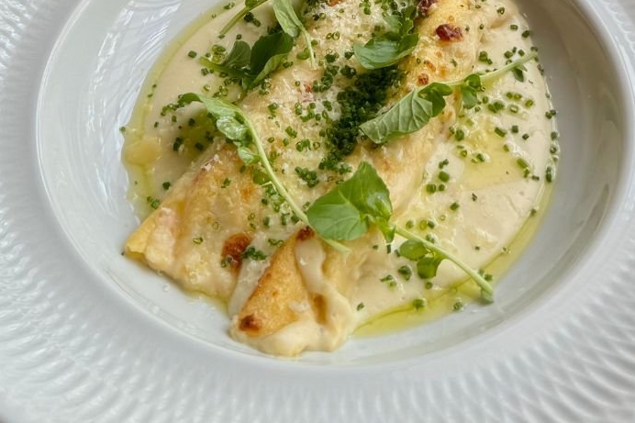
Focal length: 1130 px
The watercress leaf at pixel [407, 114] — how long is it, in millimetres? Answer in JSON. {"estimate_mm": 29}
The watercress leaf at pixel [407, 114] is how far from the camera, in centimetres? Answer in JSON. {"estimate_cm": 33.5}
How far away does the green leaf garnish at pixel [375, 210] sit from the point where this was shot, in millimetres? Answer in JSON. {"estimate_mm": 313}
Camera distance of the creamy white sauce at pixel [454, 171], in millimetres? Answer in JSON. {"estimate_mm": 355}
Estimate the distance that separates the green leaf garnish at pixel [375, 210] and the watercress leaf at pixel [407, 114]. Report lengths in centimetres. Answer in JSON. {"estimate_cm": 3.7}
